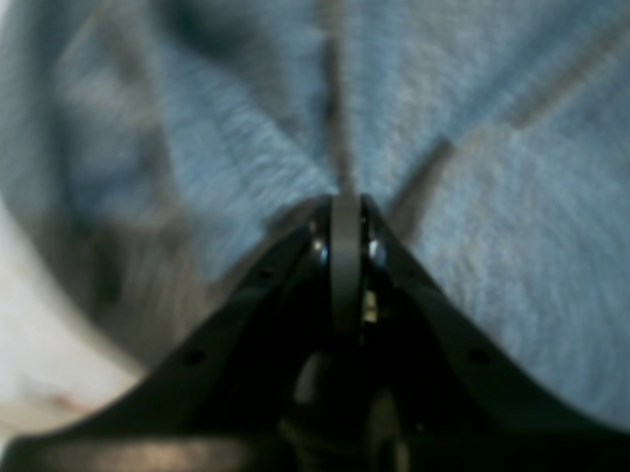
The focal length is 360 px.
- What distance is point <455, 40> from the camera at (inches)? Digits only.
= 4.7
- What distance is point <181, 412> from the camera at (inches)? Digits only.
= 2.1
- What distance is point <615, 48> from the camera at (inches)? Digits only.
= 4.6
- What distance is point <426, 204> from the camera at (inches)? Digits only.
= 4.8
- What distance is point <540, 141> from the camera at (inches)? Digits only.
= 4.8
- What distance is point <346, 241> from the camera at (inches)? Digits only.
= 3.8
